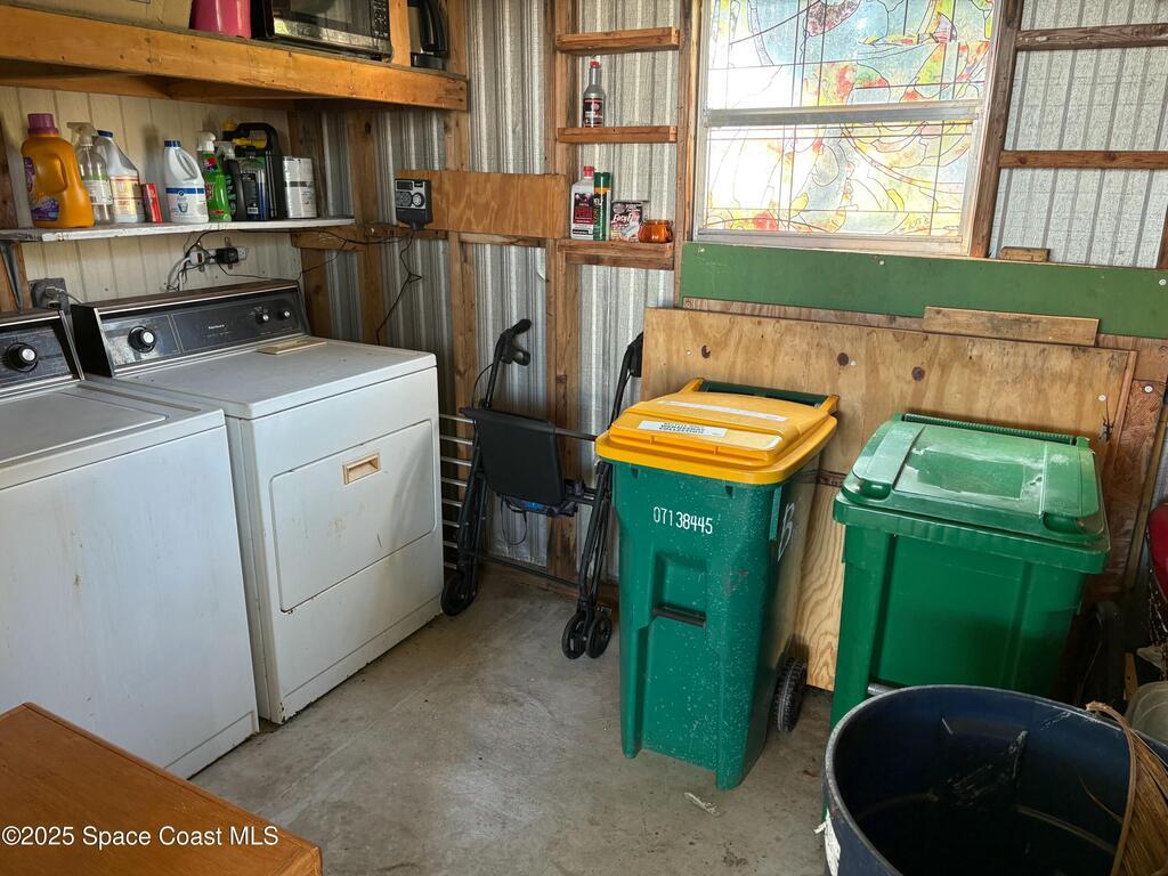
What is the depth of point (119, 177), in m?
2.646
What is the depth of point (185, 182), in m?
2.784
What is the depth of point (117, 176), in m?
2.646
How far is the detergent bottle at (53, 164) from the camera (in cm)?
247.7
